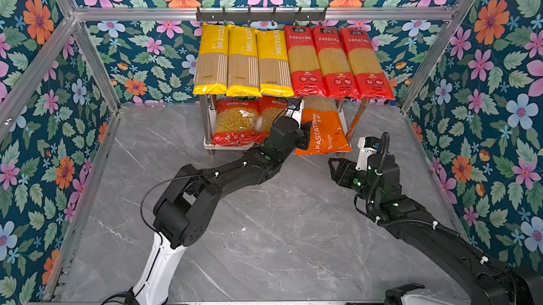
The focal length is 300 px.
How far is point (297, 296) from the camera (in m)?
0.80
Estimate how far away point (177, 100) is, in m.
1.26
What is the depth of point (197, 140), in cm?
111.5
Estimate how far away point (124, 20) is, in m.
0.98
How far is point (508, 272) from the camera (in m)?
0.44
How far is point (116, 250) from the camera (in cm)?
87.9
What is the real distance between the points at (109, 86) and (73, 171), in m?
0.36
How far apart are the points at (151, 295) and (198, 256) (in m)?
0.25
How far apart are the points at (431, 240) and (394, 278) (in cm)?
36.2
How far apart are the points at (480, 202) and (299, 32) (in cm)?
73.1
